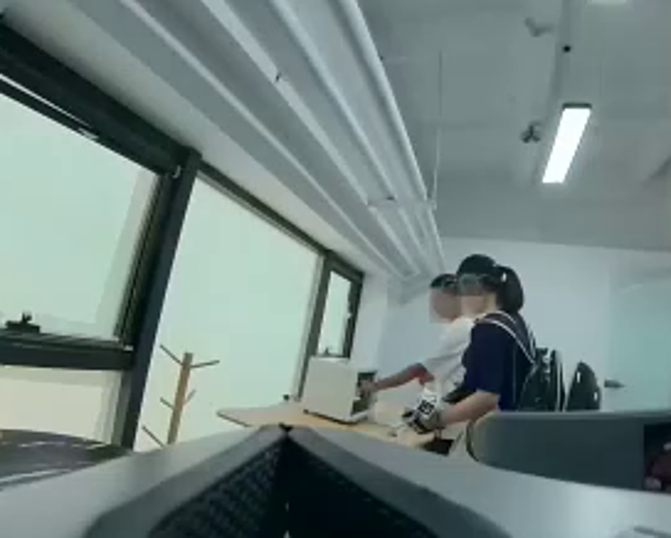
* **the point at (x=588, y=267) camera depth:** 397.6 centimetres
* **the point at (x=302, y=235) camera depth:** 262.1 centimetres
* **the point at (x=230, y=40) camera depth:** 110.9 centimetres
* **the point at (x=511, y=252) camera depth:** 428.4 centimetres
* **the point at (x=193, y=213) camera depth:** 163.8 centimetres
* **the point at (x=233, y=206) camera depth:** 191.5 centimetres
